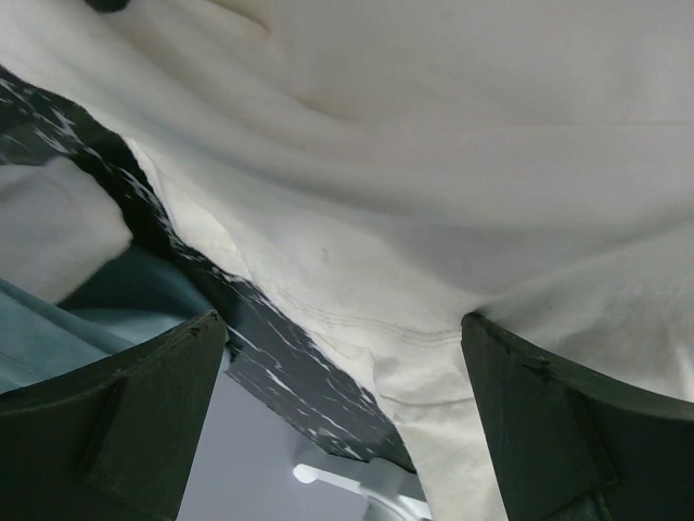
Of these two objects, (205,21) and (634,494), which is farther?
(205,21)

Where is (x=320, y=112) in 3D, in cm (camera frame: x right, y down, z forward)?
(-0.8, -4.4, 12.3)

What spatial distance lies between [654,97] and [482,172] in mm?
39

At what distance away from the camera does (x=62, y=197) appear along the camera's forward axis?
0.653 feet

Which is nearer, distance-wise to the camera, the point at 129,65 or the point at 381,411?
the point at 129,65

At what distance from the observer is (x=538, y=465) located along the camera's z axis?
0.301 feet

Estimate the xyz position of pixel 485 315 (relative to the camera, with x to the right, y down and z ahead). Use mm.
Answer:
(45, 17, 139)

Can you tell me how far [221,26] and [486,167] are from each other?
81mm

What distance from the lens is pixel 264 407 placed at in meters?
0.496

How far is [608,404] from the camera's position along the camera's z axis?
0.069 m

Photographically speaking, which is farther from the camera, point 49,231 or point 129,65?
point 49,231

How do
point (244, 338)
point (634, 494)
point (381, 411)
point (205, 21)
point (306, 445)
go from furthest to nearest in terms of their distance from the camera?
1. point (306, 445)
2. point (244, 338)
3. point (381, 411)
4. point (205, 21)
5. point (634, 494)

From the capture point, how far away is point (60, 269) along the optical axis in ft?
0.618

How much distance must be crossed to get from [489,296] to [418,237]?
2.9cm

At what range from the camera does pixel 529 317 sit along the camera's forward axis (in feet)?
0.425

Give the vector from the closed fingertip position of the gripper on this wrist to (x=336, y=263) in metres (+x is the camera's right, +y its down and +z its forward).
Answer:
(-0.002, -0.020, 0.000)

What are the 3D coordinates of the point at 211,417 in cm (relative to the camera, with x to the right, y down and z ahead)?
(-15.4, 17.2, 47.3)

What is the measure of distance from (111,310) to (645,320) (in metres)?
0.249

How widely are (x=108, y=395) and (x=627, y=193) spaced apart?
0.378 feet

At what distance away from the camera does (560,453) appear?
0.083 meters

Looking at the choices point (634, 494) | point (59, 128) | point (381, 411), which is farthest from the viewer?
point (381, 411)

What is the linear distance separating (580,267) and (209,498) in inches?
18.41

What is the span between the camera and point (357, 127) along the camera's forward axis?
0.120 m

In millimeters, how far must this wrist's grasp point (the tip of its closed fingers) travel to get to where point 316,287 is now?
18

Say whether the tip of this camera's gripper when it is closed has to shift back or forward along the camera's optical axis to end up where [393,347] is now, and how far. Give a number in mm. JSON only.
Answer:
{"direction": "forward", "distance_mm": 20}

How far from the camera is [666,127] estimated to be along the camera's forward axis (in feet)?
0.283

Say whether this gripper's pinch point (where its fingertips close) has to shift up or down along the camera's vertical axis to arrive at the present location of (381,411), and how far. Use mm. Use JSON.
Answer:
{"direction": "down", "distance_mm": 77}
